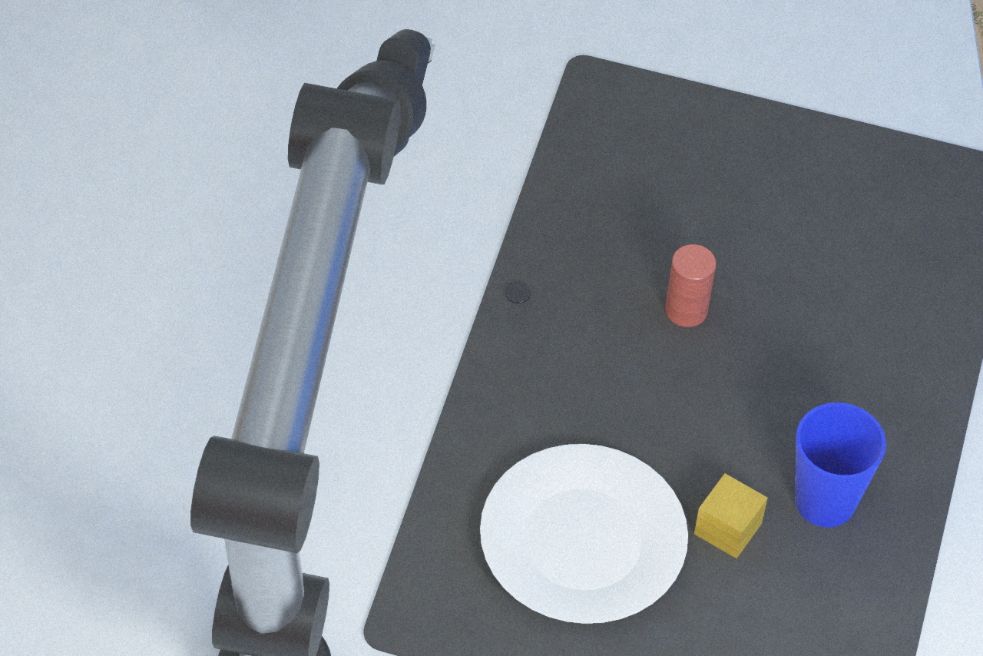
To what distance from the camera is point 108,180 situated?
2499 mm

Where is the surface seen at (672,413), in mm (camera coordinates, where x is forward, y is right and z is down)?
(2372, 156, 74)

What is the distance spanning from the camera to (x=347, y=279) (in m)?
2.445

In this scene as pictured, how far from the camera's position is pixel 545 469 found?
7.612 ft

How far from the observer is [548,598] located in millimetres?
2249

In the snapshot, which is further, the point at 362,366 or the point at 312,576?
the point at 362,366

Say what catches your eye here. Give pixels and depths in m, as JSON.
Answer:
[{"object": "coin", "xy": [517, 292], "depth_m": 2.437}, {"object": "block", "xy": [730, 515], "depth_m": 2.266}]

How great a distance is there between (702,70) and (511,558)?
574 millimetres

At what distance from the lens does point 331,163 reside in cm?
212.9

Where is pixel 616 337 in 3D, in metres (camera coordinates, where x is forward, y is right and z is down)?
(2.416, 0.110, 0.008)

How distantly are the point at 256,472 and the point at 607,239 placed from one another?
25.74 inches

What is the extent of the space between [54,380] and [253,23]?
440 millimetres

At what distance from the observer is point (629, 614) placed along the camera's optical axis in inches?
88.15

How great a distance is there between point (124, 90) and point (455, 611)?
0.631m

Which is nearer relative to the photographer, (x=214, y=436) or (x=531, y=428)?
(x=214, y=436)

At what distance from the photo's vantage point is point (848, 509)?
2289 mm

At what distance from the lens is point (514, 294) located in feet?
7.992

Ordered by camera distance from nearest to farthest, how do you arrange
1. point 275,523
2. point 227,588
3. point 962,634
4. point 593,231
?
point 275,523, point 227,588, point 962,634, point 593,231
